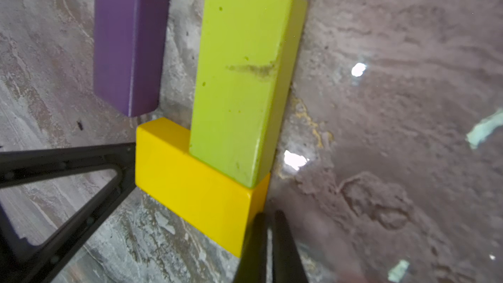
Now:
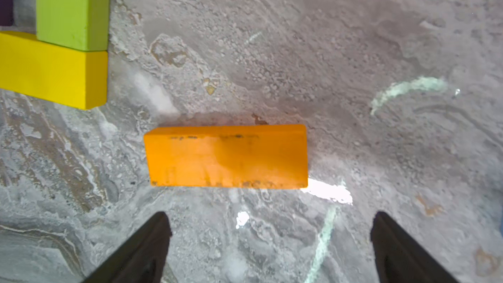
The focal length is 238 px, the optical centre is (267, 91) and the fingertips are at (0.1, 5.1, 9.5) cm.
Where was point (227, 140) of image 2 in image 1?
out of view
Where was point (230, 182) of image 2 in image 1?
out of view
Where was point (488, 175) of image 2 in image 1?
out of view
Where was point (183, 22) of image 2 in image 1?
[414, 165]
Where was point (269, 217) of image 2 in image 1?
out of view
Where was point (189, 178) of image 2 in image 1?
out of view
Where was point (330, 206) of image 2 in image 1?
out of view
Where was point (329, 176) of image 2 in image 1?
out of view
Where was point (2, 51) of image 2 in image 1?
[148, 154]
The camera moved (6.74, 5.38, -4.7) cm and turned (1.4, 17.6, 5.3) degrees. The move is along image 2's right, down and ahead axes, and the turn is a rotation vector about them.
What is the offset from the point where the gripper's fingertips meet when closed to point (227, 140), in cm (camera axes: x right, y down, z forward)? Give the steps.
Same point in image 1: out of view, so can't triangulate
Depth ≈ 12.1 cm
Right of the camera = (x − centre x) × depth ÷ focal length = (227 − 267) × 12.1 ÷ 238 = -2.0 cm
Down from the camera = (y − centre y) × depth ÷ focal length = (140 − 91) × 12.1 ÷ 238 = 2.5 cm
From the fingertips = (right, down, depth) − fingertips = (-2.0, 2.5, 12.1) − (0.1, 5.1, 9.5) = (-2.1, -2.6, 2.6) cm
Between the fingers? no
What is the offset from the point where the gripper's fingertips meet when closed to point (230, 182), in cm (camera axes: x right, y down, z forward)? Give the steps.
Same point in image 1: out of view, so can't triangulate
Depth ≈ 12.5 cm
Right of the camera ≈ -1.9 cm
Down from the camera ≈ 4.5 cm
From the fingertips = (right, down, depth) − fingertips = (-1.9, 4.5, 12.5) − (0.1, 5.1, 9.5) = (-2.0, -0.6, 3.0) cm
Between the fingers? no
